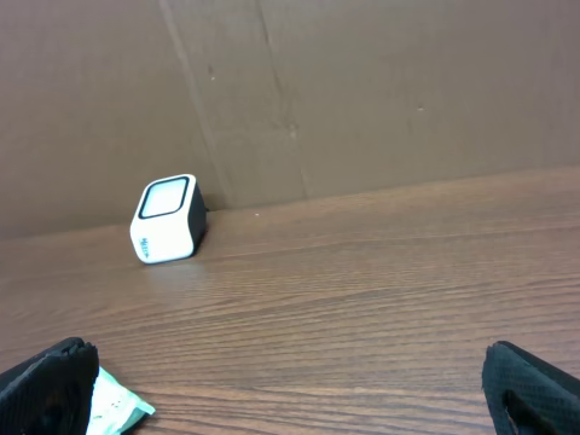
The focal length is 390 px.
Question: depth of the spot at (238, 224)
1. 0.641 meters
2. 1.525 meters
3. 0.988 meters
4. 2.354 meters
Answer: 1

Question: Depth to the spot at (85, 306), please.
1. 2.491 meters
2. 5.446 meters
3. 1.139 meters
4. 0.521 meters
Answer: 4

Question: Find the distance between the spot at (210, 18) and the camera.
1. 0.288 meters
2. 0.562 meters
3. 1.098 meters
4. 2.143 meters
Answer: 2

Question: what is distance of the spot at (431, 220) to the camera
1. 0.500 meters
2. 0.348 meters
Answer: 1

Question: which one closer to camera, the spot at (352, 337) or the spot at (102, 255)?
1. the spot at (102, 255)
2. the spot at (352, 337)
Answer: 2

